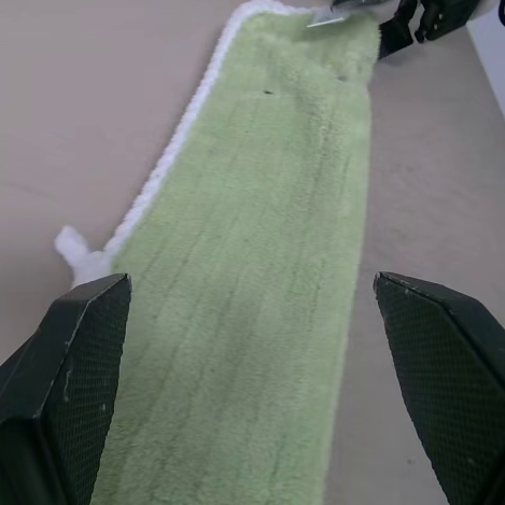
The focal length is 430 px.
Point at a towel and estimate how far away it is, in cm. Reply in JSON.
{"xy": [238, 240], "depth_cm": 20.0}
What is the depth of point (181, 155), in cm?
22.6
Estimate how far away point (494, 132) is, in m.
0.29
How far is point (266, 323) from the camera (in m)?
0.18
